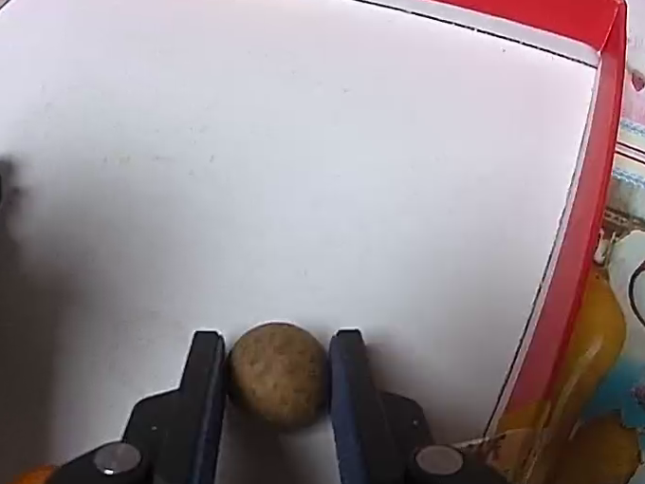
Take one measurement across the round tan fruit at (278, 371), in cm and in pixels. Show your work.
Physical span ≈ 2.2 cm
Endpoints: (278, 322), (278, 429)
Span in pixels = 429 - 322 = 107 px
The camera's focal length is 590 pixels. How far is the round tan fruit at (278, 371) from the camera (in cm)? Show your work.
Distance = focal length * physical span / span in pixels = 590 * 2.2 / 107 = 12.1 cm
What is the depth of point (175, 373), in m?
0.13
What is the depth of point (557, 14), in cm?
16.2
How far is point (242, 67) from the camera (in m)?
0.19
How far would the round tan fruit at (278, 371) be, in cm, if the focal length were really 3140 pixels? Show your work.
Distance = focal length * physical span / span in pixels = 3140 * 2.2 / 107 = 64.6 cm
